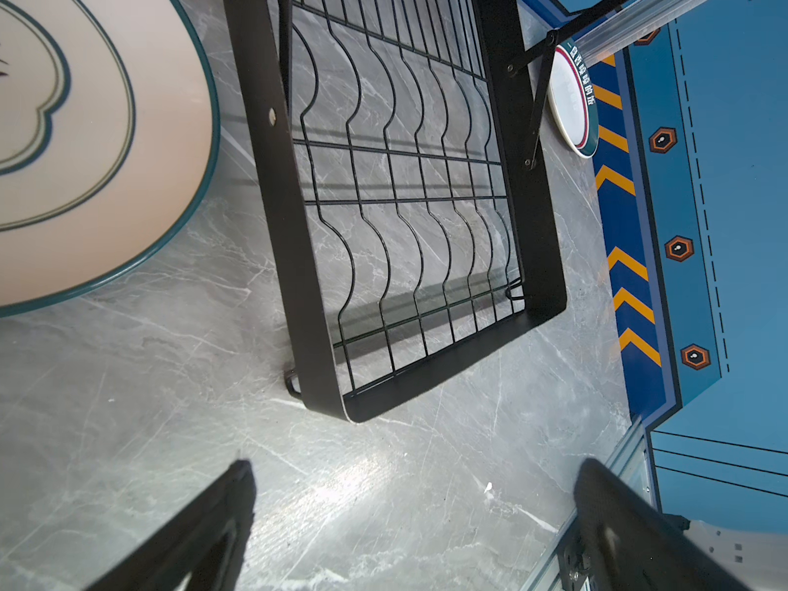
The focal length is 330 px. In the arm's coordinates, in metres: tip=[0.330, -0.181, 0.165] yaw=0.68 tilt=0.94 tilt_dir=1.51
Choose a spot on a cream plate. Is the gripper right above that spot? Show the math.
Cream plate: pixel (84, 153)
Spot straight below the gripper: (255, 410)
Gap right in the picture: about -0.089 m
Gap up in the picture: about 0.124 m
Picture right, in the arm's axes = (cos(yaw), sin(yaw)) = (cos(0.68), sin(0.68)) = (0.778, 0.629)
Picture up, in the arm's axes = (-sin(yaw), cos(yaw)) = (-0.629, 0.778)
Move = gap right * picture right + gap up * picture up = -0.089 * (0.778, 0.629) + 0.124 * (-0.629, 0.778) = (-0.147, 0.040) m
Target = tip + move = (0.330, -0.181) + (-0.147, 0.040) = (0.183, -0.141) m
Length of the move = sqrt((-0.147)^2 + 0.040^2) = 0.152 m
Lined up (within 0.02 m)? 0.152 >= 0.02, so no
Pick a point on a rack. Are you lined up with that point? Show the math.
Rack: pixel (294, 230)
Spot straight below the gripper: (255, 410)
Gap right in the picture: about -0.006 m, ignoring height (the point only appears right of the landing spot because of the viewpoint)
Gap up in the picture: about 0.091 m
Picture right, in the arm's axes = (cos(yaw), sin(yaw)) = (cos(0.68), sin(0.68)) = (0.778, 0.629)
Picture up, in the arm's axes = (-sin(yaw), cos(yaw)) = (-0.629, 0.778)
Move = gap right * picture right + gap up * picture up = -0.006 * (0.778, 0.629) + 0.091 * (-0.629, 0.778) = (-0.062, 0.067) m
Target = tip + move = (0.330, -0.181) + (-0.062, 0.067) = (0.268, -0.114) m
Length of the move = sqrt((-0.062)^2 + 0.067^2) = 0.091 m
Lined up (within 0.02 m)? 0.091 >= 0.02, so no
